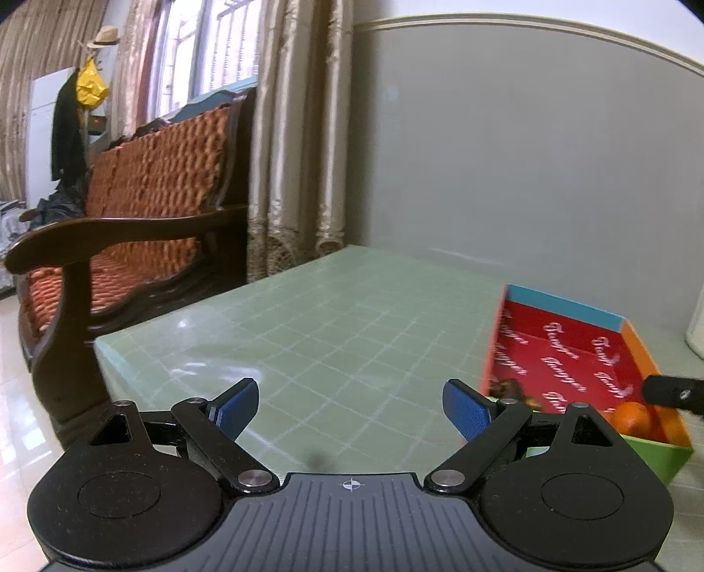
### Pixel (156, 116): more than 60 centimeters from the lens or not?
yes

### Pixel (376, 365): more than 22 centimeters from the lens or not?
yes

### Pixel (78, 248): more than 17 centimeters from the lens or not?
yes

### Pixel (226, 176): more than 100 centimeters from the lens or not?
no

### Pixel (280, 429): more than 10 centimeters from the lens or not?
yes

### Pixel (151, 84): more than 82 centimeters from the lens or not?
yes

